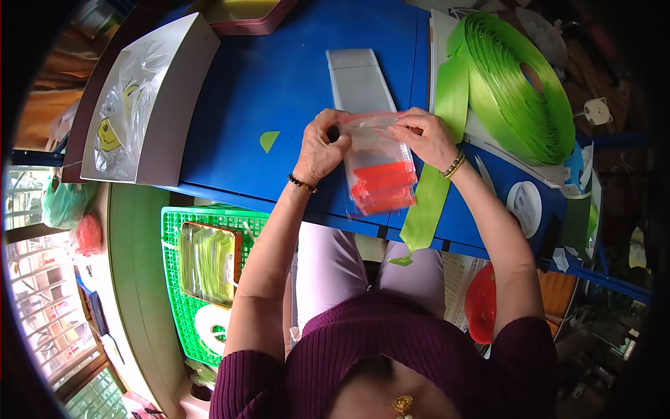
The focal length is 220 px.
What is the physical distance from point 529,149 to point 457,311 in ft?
1.976

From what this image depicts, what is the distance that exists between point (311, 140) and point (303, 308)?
1.243 ft

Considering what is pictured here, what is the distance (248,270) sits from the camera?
0.929 feet

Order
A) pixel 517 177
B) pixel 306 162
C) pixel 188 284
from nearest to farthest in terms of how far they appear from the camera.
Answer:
pixel 306 162 → pixel 517 177 → pixel 188 284

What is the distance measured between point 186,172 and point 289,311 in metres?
0.414

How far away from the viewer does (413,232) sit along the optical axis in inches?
14.15

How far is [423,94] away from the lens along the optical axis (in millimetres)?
336

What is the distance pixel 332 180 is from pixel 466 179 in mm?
211

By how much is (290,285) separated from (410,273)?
293mm

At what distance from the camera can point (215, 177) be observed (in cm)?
34.7

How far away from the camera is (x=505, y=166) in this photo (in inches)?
13.44

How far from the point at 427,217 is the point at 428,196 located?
3.6 centimetres

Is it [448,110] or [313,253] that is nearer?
[448,110]

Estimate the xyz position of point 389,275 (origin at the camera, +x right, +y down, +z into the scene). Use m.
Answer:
(0.136, 0.139, 0.503)

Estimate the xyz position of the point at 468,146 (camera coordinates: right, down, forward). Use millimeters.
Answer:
(265, -142, 346)

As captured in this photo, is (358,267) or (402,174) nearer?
(402,174)

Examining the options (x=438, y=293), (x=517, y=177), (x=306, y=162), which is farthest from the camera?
(x=438, y=293)

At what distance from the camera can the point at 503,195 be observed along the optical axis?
1.162ft

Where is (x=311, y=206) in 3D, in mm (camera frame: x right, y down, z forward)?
(-38, -19, 361)

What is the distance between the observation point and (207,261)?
0.539 m

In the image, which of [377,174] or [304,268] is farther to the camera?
[304,268]

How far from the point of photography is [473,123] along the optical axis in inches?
12.42

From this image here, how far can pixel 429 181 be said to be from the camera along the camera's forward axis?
0.352 metres
